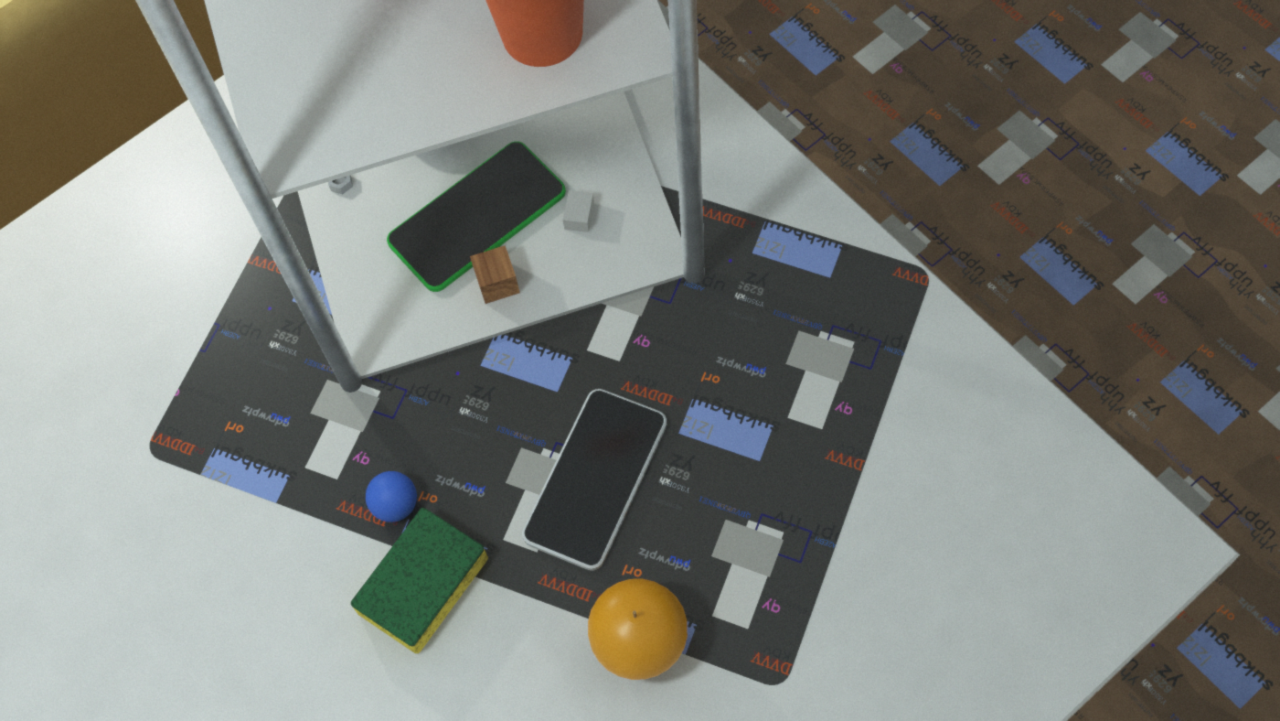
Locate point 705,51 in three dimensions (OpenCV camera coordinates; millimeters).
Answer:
(90, -425, 2253)

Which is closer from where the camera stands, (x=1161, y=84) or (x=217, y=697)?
(x=217, y=697)

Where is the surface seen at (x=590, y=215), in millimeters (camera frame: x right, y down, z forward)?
(-42, -123, 1388)

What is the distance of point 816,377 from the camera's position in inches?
52.38

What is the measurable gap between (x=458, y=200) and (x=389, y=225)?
6.3 cm

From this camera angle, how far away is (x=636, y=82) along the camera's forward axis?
110.4 cm

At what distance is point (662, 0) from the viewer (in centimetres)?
229.2

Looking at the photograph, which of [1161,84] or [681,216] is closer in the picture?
[681,216]

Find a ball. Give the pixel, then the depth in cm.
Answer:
[390,496], 126.4 cm

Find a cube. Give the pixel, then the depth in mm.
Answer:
[495,274], 1344 mm

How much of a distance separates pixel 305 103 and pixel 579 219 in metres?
0.33

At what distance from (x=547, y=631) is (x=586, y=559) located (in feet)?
0.21

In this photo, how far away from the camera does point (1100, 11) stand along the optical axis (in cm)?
224.8

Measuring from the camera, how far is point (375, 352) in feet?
4.44

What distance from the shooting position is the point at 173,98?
162.1cm

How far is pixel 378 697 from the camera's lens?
1.24 metres

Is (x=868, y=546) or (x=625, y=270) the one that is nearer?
(x=868, y=546)

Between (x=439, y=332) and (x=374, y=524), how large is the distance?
0.17 meters

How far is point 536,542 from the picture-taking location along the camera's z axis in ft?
4.18
